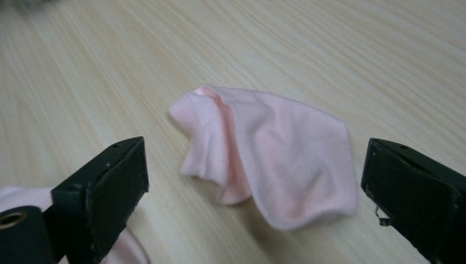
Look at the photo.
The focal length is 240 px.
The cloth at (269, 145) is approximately 73 mm in width.
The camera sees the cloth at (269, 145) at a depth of 142 mm.
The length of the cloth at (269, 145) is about 137 mm.
